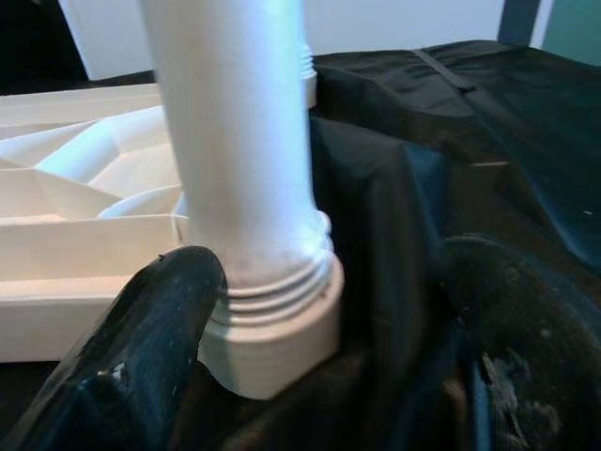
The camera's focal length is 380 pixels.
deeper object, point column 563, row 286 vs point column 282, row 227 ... point column 282, row 227
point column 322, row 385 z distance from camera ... 4in
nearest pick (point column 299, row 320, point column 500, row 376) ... point column 500, row 376
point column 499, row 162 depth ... 8in
